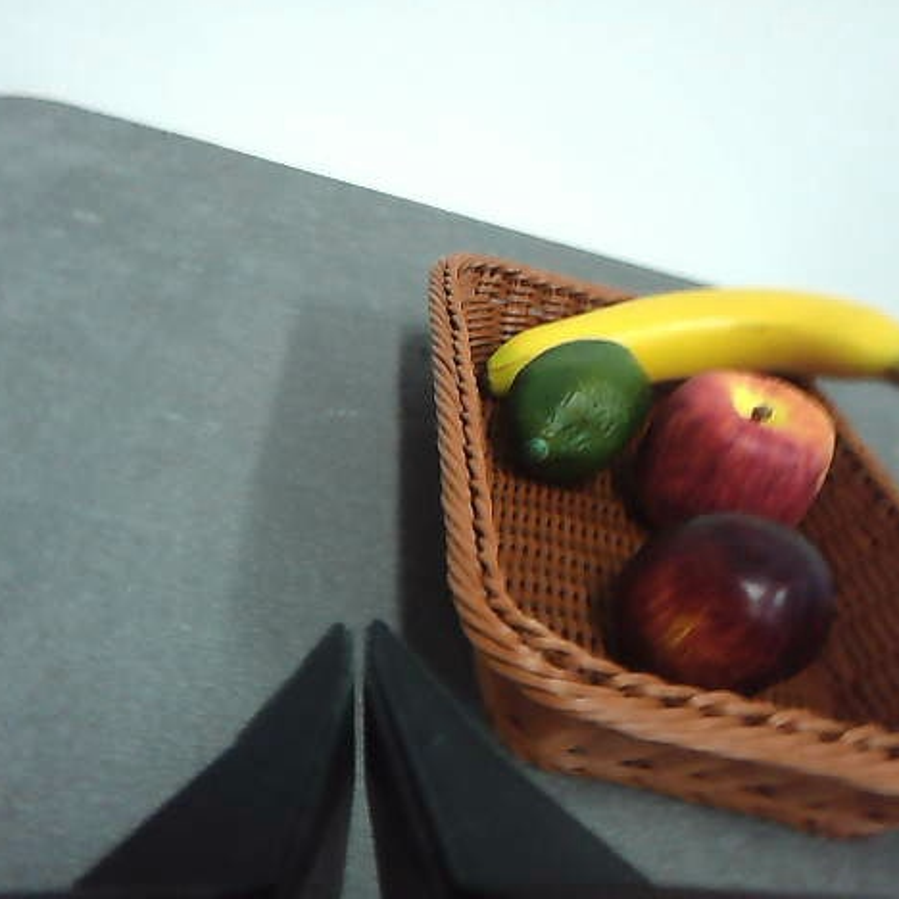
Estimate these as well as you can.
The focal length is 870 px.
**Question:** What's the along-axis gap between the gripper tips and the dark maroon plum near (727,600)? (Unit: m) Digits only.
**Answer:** 0.130

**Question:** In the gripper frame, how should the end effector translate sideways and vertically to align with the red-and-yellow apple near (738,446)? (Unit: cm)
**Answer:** right: 14.2; down: 4.8

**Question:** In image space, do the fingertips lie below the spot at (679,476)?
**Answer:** Yes

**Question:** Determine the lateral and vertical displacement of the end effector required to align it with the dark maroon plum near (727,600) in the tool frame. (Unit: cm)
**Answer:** right: 11.2; down: 7.0

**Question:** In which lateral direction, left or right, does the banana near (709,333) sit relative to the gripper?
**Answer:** right

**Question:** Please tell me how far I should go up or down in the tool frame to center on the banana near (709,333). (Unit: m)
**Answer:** down: 0.027

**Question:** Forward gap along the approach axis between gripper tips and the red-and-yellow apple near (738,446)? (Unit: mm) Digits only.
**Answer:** 204

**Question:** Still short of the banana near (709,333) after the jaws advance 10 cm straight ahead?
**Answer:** Yes

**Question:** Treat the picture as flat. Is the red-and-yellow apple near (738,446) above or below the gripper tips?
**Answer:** Above

